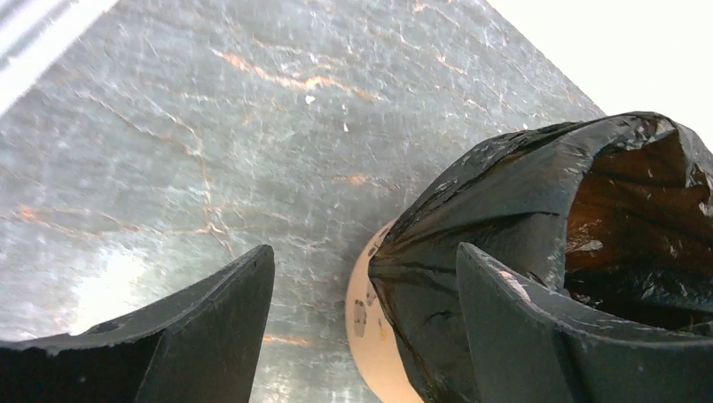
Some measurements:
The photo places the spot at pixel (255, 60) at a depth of 38.0 centimetres.
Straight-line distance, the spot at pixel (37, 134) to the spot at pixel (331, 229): 24.3 centimetres.
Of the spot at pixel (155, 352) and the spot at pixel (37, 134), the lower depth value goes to the spot at pixel (155, 352).
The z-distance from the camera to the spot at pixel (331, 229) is 37.9 centimetres.
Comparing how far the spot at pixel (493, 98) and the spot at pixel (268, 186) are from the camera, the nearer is the spot at pixel (268, 186).
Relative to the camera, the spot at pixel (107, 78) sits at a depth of 32.0 centimetres.
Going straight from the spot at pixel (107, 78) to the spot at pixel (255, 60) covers 12.7 centimetres.
